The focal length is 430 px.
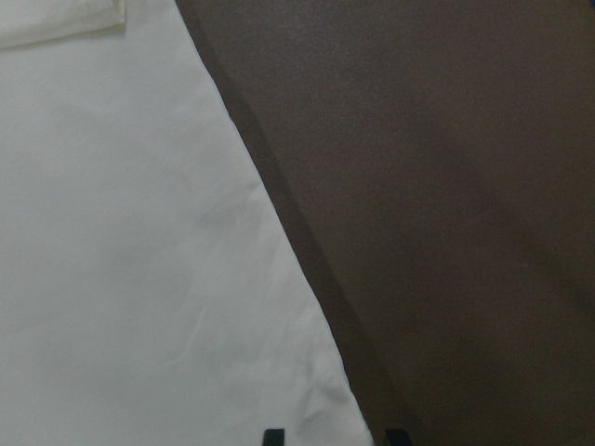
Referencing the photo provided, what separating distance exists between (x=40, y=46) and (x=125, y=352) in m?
0.16

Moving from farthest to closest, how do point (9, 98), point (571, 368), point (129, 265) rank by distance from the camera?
1. point (9, 98)
2. point (129, 265)
3. point (571, 368)

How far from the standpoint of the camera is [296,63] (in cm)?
19.7

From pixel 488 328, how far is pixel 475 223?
0.04 metres

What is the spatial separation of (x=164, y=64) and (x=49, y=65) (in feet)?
0.20

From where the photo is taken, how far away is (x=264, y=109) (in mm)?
194

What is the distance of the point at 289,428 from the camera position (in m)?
0.16

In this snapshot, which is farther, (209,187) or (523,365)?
(209,187)

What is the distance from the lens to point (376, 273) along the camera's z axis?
17.0 centimetres

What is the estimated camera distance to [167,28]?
0.688 feet

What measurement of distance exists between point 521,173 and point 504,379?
0.08m

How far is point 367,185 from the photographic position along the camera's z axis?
17.9 cm

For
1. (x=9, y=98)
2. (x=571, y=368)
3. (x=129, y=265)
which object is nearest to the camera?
(x=571, y=368)

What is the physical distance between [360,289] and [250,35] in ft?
0.42

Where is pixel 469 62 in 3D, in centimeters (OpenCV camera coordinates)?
(7.5, -7.0, 18.8)

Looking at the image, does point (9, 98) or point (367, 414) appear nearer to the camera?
point (367, 414)

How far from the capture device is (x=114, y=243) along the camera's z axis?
0.614 ft

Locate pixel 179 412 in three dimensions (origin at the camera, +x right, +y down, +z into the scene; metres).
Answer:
(-0.047, 0.075, 0.169)

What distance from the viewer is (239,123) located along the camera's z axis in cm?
19.4

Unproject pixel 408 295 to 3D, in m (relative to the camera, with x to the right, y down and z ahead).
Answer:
(0.043, 0.029, 0.167)

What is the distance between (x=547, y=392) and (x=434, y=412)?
0.04 m

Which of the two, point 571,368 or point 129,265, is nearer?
point 571,368

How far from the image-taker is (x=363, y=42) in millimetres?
196
